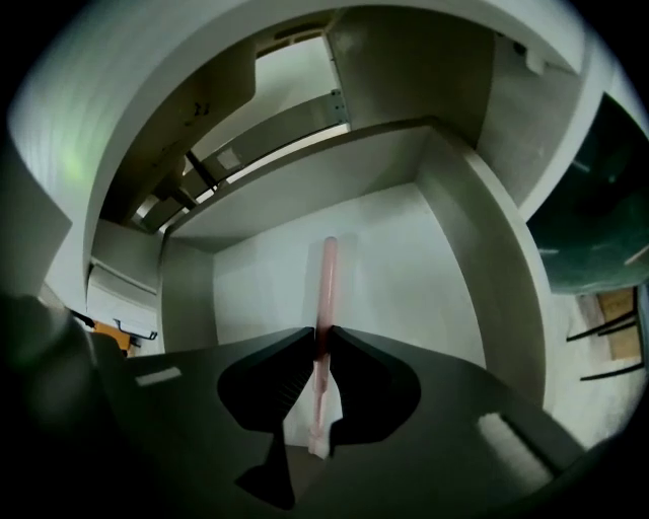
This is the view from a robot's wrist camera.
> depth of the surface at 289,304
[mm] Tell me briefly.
Close to 120 mm.
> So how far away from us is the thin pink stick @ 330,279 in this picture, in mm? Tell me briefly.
Looks like 111 mm.
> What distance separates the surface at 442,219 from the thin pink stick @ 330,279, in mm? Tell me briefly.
They're about 101 mm apart.
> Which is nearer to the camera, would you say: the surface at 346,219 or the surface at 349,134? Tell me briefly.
The surface at 349,134 is closest.
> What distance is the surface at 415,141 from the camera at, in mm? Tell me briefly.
Close to 81 mm.
